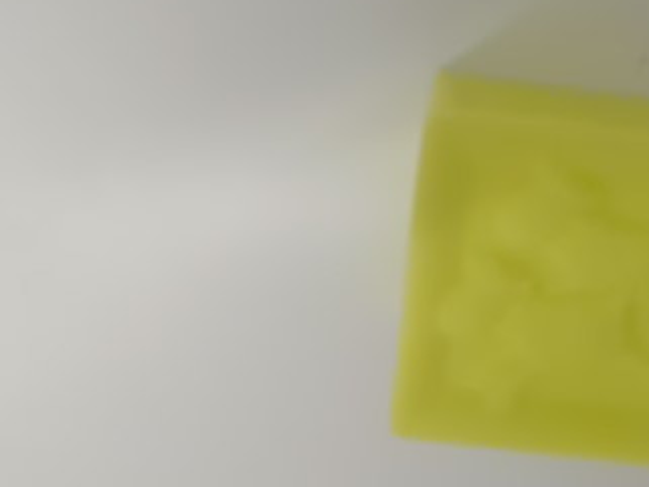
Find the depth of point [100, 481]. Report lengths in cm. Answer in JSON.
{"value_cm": 23.3}

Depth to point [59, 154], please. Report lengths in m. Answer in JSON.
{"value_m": 0.212}

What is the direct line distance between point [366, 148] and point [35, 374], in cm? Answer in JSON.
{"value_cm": 8.7}

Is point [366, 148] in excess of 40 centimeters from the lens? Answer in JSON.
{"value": false}

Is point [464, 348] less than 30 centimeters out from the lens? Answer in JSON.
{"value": true}

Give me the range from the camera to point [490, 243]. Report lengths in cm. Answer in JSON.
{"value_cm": 15.4}

